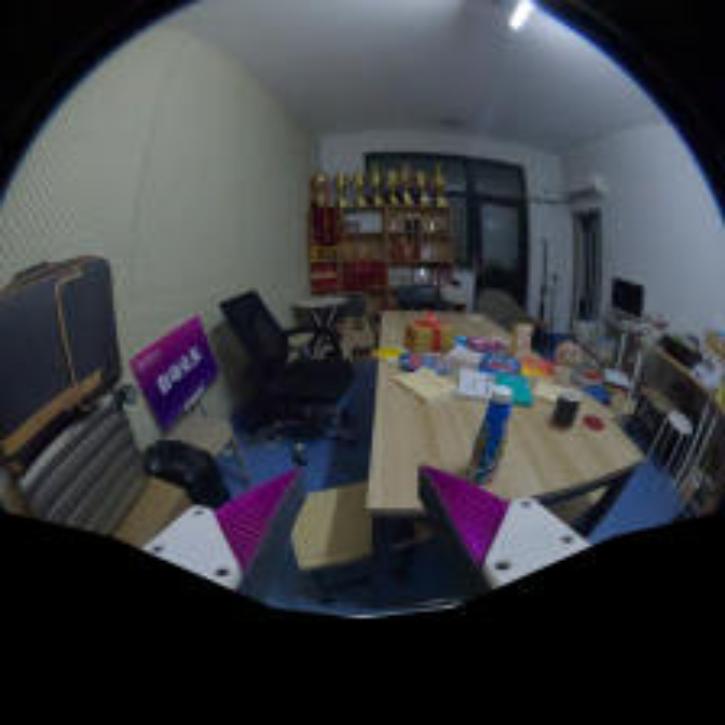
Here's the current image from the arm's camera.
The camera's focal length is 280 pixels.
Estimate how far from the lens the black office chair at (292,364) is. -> around 2.00 m
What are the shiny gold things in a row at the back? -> Trophies
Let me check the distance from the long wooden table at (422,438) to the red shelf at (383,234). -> around 3.28 m
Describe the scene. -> A fisheye view shows a cluttered office or meeting room with a blue floor and a long wooden table covered in assorted items. Office chairs and a purple sign stand to the left, and a desk with a monitor is on the right. At the back, a wooden shelf unit has a row of gold trophies on top.
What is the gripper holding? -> The gripper is open and holding nothing.
